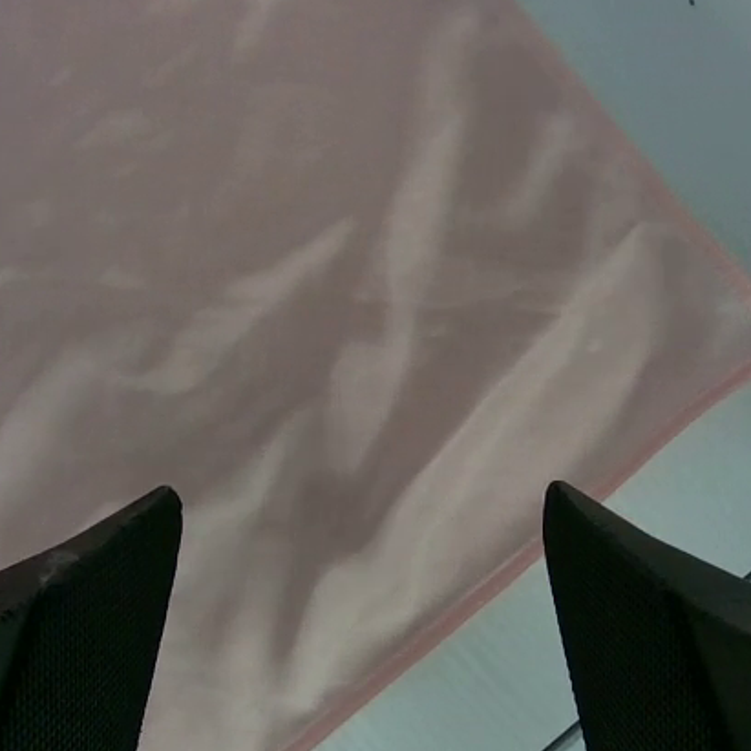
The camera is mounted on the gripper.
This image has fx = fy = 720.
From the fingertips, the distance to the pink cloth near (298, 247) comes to 0.128 m.
